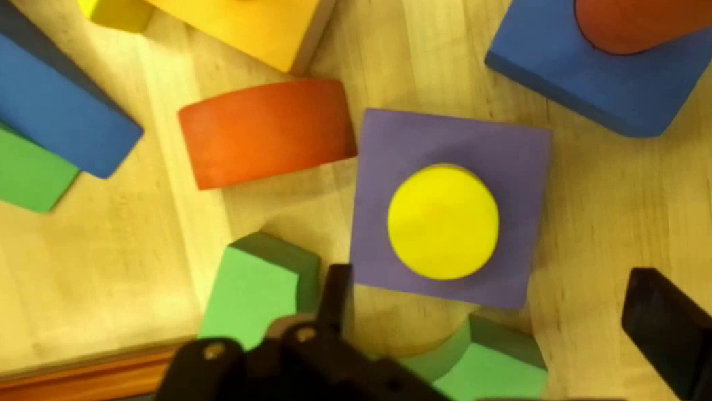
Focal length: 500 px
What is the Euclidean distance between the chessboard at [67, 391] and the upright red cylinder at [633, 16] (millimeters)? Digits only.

317

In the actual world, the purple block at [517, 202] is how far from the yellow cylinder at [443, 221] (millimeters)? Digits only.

48

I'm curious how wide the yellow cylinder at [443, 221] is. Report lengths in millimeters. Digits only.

38

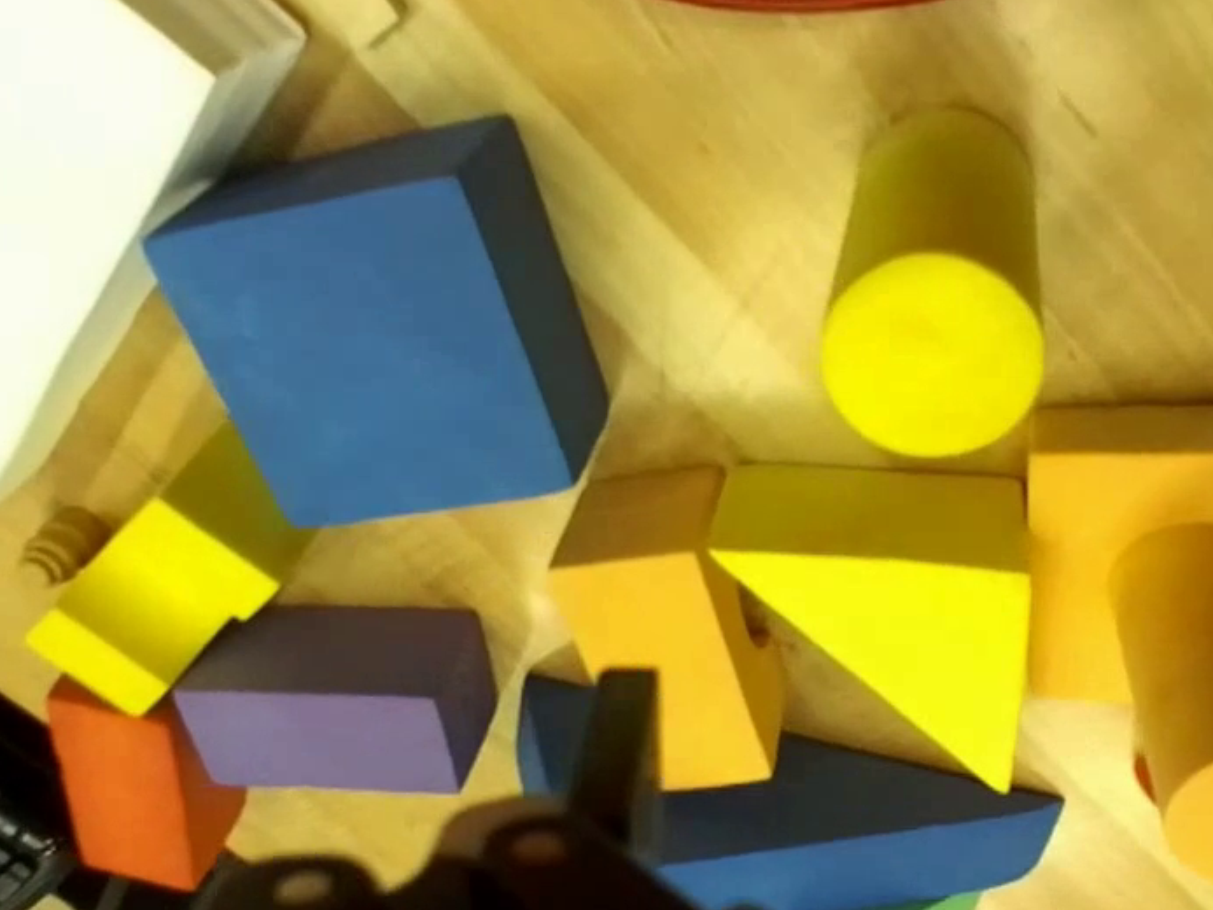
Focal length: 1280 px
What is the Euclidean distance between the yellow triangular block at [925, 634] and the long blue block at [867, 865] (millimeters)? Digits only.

95

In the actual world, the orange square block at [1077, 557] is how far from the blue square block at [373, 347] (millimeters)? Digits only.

165

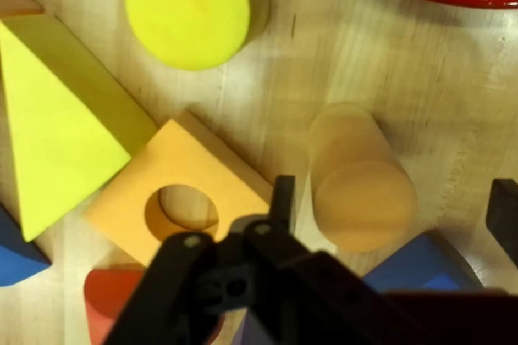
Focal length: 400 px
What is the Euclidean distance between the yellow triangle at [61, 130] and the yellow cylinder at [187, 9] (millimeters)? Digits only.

93

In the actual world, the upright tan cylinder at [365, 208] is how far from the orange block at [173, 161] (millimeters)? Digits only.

103

